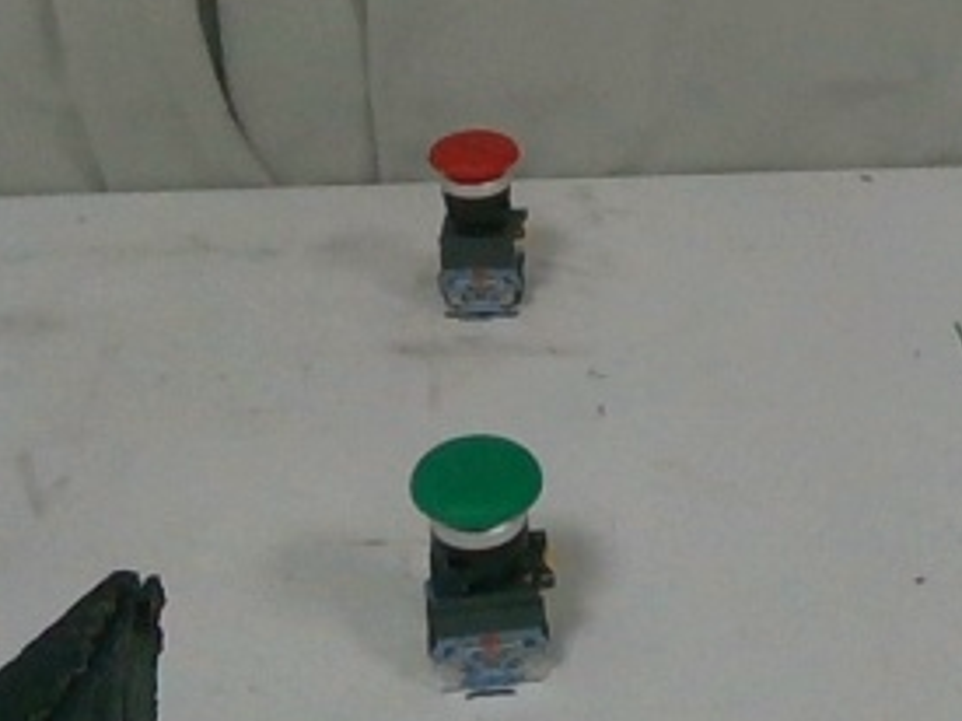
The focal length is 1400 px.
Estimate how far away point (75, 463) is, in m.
0.528
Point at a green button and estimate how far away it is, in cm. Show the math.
Location: (474, 484)
Edge pixels: (411, 483), (540, 483)
Size in the image = 540 − 411 = 129 px
Actual size ≈ 3.7 cm
Distance from the camera = focal length × actual size ÷ size in the image = 1400 × 3.7 ÷ 129 = 40.2 cm
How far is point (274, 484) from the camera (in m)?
0.514
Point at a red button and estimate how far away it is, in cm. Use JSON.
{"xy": [474, 159], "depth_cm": 57.6}
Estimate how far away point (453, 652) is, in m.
0.411
